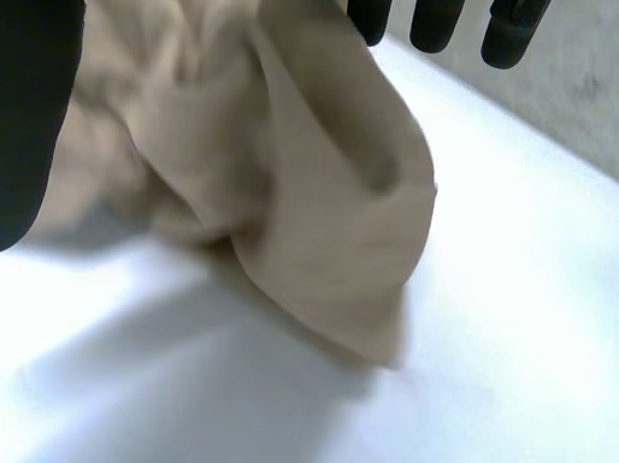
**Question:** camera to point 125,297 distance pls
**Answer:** Its depth is about 0.191 m.

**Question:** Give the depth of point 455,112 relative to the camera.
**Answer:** Somewhere near 0.521 m.

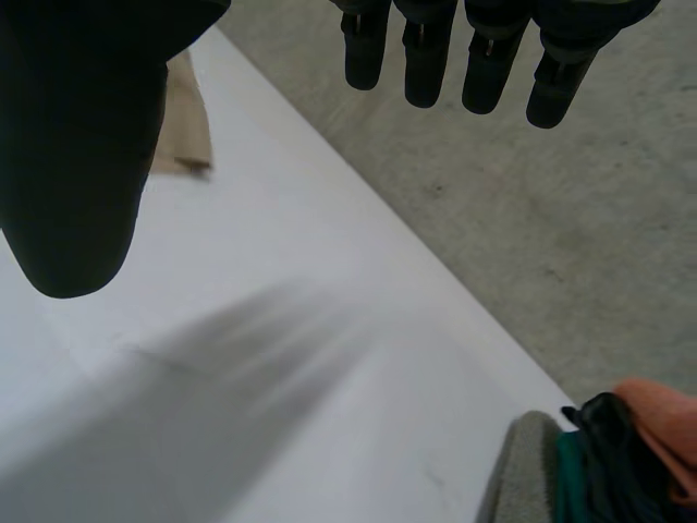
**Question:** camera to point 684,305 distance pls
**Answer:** Its depth is about 0.547 m.

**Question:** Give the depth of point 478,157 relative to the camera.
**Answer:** Somewhere near 0.621 m.

